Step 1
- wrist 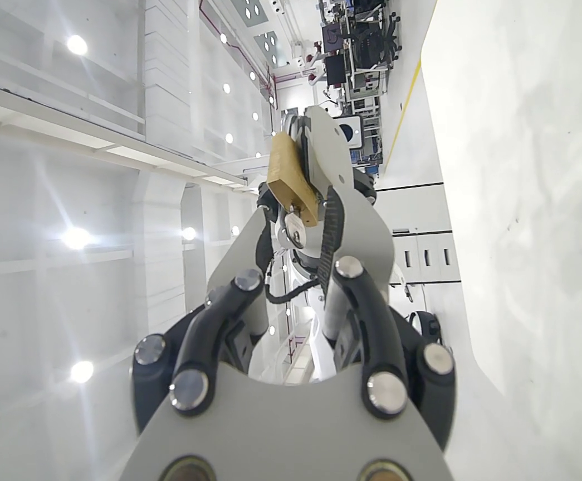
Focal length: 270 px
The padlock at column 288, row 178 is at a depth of 0.13 m.
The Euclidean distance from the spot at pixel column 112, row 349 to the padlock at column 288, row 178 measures 4.19 m.
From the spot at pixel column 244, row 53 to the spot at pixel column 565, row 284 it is 6.95 m.
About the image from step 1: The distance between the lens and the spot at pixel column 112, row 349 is 3.34 m.
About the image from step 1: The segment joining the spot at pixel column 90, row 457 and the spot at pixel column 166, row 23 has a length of 6.01 m.
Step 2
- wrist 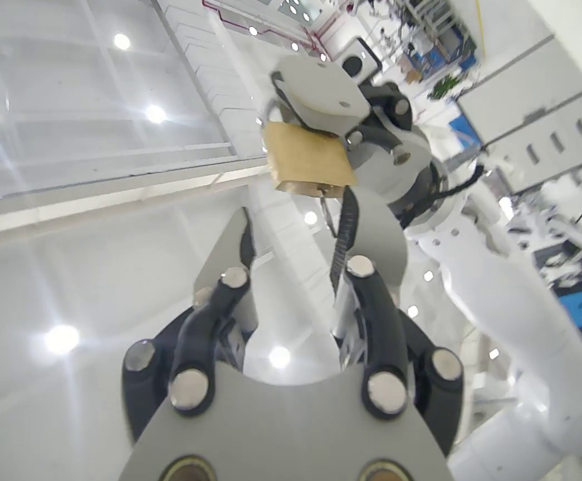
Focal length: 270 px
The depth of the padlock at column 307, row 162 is 0.12 m.
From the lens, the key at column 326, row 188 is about 0.12 m away.
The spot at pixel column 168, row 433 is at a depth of 0.05 m.
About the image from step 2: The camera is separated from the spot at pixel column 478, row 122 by 1.71 m.
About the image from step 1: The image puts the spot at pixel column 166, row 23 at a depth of 3.53 m.
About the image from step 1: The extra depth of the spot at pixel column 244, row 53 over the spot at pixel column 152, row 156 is 2.38 m.
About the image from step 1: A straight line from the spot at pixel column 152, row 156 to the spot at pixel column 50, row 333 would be 2.30 m long.
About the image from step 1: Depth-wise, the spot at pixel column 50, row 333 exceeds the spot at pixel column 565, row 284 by 2.51 m.
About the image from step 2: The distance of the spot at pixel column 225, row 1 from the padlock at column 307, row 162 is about 6.86 m.
